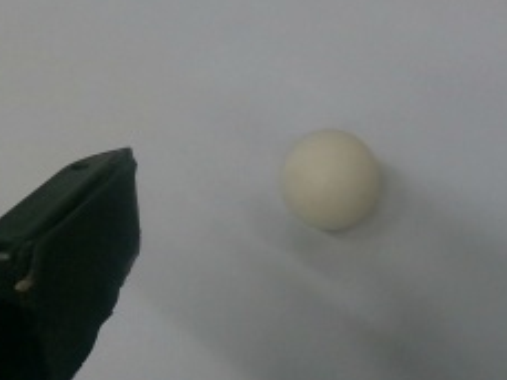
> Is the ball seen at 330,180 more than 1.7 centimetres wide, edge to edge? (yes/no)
yes
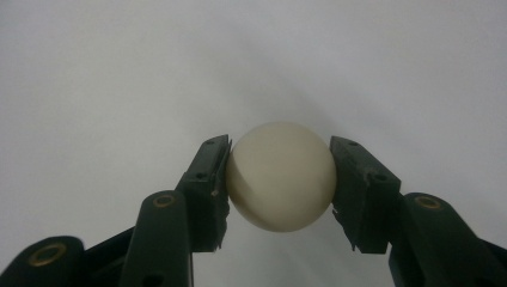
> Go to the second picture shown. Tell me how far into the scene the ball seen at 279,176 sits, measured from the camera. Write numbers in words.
eight centimetres
